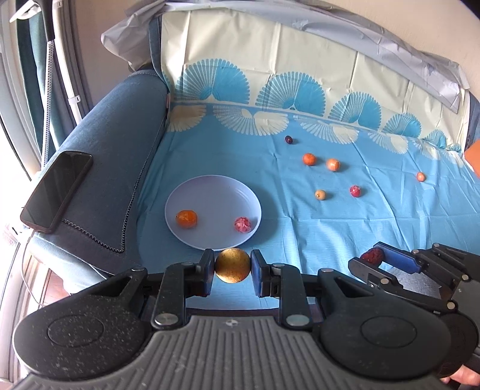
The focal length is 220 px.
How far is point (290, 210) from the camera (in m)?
0.497
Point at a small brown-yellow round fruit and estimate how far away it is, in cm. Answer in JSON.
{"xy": [232, 265], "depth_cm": 12.9}
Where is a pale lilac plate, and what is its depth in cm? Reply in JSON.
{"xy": [210, 189], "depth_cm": 50.6}
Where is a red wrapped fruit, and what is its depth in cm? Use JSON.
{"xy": [243, 224], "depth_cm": 42.8}
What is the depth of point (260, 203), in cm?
50.5
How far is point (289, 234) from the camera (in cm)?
45.0
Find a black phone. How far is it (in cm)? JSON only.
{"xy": [57, 190], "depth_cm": 26.7}
